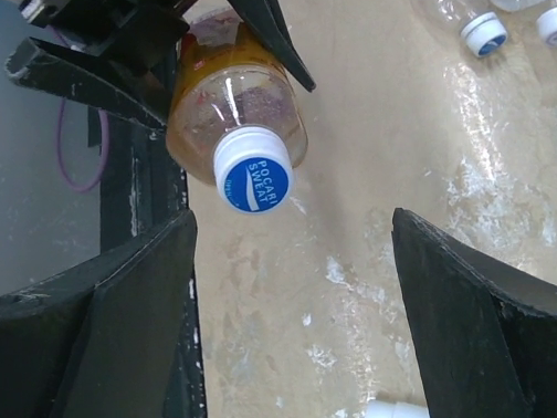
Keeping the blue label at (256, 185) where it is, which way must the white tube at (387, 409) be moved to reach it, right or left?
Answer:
left
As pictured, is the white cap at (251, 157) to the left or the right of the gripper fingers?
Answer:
left
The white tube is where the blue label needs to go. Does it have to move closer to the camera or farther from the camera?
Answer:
farther
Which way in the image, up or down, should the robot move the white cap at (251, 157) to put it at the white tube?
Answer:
down
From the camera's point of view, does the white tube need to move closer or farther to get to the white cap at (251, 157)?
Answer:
closer
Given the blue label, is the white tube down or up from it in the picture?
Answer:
down
